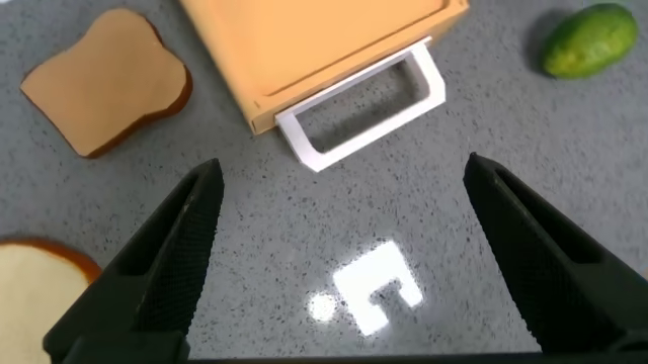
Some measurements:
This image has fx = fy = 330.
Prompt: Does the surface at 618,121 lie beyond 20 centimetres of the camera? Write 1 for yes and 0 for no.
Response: 1

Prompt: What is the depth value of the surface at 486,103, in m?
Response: 0.339

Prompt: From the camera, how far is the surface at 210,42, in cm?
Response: 23.1

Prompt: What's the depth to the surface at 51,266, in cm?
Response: 26.2

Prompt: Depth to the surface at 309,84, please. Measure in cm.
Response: 23.5

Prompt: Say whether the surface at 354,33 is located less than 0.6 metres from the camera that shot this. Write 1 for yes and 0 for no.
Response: 1

